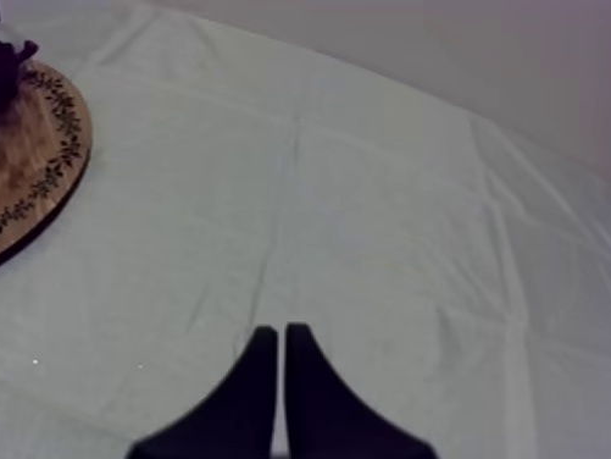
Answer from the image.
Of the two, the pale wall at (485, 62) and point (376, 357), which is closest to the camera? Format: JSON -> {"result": "point (376, 357)"}
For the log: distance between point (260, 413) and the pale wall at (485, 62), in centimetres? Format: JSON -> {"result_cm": 61.3}
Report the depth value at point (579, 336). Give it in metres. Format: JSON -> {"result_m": 0.376}
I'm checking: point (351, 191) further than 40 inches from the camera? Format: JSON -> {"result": false}
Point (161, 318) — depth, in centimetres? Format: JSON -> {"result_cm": 28.9}
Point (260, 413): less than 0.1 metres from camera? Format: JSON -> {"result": true}
